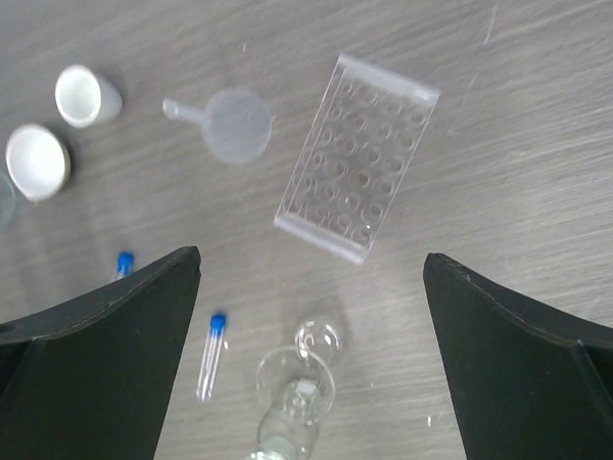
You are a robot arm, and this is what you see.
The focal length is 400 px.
Which way, left or right, should the blue-capped test tube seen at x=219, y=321 be dragged across the image to reach the shallow white dish seen at x=37, y=157? Format: JSON
Answer: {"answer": "left"}
If I nudge the gripper to the left, will it move toward the small white cup-shaped dish seen at x=87, y=101? Format: JSON
Answer: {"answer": true}
Considering only the image's vertical axis, to reach the blue-capped test tube, which way does the small white cup-shaped dish seen at x=87, y=101 need to move? Format: JSON
Answer: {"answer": "down"}
Is the blue-capped test tube down or up from the shallow white dish seen at x=37, y=157, going by the image? Format: JSON
Answer: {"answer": "down"}
